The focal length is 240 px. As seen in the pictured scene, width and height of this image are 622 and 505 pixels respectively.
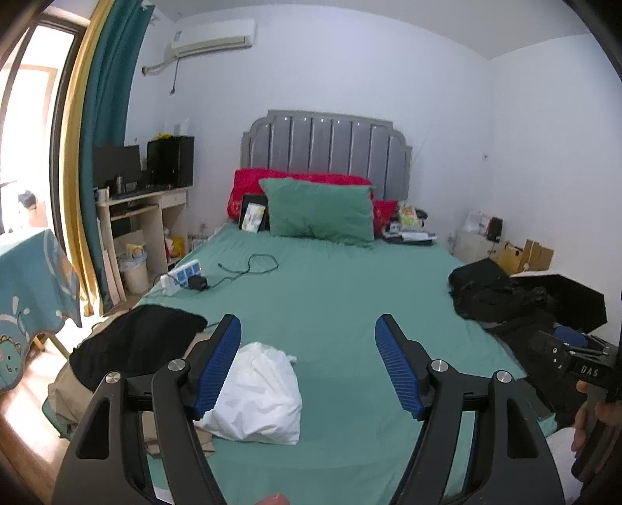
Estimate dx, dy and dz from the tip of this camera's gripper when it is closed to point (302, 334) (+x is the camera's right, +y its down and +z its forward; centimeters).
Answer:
(-1.7, 18.3, 49.2)

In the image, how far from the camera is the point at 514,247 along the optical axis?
1.606 metres

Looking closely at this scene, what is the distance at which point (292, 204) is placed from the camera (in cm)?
141.4

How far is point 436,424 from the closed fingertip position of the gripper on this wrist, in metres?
0.089

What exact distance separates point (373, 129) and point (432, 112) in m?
0.693

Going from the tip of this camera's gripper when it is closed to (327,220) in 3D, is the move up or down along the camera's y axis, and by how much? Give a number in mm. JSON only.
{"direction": "up", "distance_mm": 224}

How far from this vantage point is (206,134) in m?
1.844

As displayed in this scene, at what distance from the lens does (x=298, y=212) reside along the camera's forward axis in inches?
55.40

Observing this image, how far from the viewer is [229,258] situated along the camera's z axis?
1075mm

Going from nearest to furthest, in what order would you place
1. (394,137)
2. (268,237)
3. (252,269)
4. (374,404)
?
1. (374,404)
2. (252,269)
3. (268,237)
4. (394,137)

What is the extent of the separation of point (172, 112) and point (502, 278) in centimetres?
274.4

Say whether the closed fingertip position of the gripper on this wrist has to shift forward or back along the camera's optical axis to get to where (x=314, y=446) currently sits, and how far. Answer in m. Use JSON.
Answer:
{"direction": "forward", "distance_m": 0.186}

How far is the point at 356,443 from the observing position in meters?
0.321

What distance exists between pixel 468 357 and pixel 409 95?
2.194m

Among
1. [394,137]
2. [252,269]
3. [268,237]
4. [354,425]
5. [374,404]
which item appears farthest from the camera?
[394,137]

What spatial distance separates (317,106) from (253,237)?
130.4 cm

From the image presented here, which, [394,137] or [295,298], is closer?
[295,298]

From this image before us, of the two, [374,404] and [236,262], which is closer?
[374,404]

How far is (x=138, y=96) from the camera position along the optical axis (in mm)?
1467

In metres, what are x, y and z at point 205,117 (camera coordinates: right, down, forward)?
(-0.937, -1.239, 1.789)

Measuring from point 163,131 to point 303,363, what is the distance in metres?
2.209

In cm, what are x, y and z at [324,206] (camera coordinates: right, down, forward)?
(9.4, -27.4, 138.2)

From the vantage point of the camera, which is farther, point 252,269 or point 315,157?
point 315,157

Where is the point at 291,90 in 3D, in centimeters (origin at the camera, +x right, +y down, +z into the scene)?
(-15.0, -141.6, 174.0)

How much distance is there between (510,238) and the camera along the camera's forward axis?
5.699 ft

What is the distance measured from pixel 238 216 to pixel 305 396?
1.363 meters

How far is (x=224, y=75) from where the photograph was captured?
1664 mm
